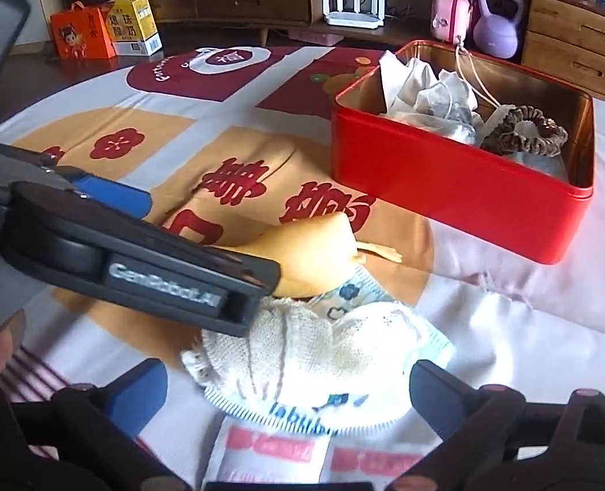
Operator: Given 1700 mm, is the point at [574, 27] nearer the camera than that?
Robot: Yep.
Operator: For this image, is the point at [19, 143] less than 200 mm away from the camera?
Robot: Nope.
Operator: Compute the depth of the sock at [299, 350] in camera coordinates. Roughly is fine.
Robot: ~174 mm.
